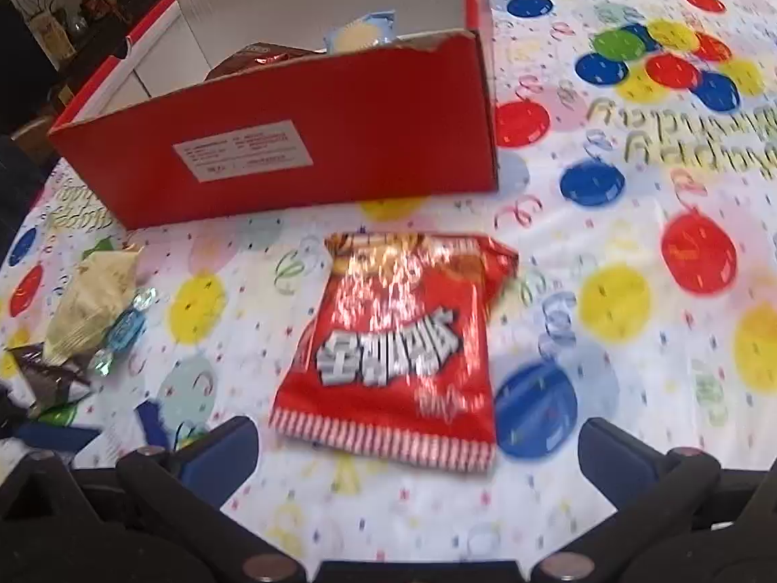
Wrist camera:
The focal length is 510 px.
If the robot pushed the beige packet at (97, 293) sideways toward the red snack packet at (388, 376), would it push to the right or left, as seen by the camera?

right

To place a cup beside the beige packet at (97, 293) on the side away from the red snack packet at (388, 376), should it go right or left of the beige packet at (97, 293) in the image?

left

